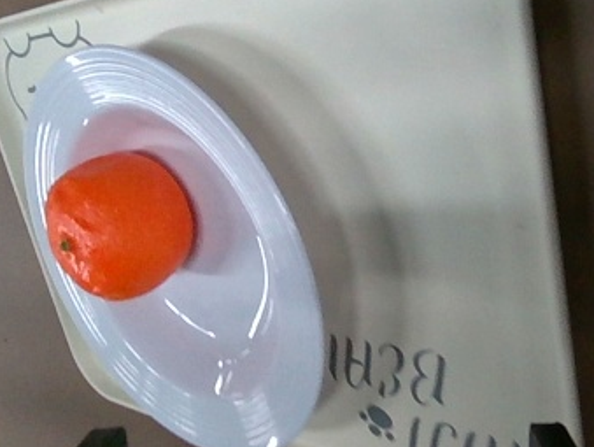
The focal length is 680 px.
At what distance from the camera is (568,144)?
0.22 m

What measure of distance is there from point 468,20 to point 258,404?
22.2 centimetres

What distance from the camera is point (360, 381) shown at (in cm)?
33.4

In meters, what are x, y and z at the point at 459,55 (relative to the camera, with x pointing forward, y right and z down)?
(0.229, 0.057, -0.059)

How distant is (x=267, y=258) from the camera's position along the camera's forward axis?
332 millimetres

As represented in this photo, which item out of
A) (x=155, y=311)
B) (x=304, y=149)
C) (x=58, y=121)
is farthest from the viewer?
(x=155, y=311)

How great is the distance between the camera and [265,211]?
28.2cm

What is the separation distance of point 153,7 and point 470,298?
20.3 centimetres

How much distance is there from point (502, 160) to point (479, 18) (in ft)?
0.17

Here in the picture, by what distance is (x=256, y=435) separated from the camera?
0.36 metres

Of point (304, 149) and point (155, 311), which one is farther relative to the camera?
point (155, 311)

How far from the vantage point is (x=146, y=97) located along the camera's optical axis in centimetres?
32.4

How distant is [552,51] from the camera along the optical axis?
212 mm

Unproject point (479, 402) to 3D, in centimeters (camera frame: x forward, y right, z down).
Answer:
(28.6, 7.8, 7.6)

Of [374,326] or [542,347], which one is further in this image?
[374,326]

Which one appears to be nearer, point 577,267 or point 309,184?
point 577,267

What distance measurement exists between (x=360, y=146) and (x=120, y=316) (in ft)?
0.81

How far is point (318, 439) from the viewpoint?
377 millimetres

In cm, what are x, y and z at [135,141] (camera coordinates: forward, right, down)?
(37.9, -8.7, -4.5)

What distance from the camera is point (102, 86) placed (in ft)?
1.14

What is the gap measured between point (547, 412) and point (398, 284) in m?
0.08

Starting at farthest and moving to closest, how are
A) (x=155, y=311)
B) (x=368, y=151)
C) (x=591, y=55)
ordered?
1. (x=155, y=311)
2. (x=368, y=151)
3. (x=591, y=55)

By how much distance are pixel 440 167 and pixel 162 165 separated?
6.89 inches
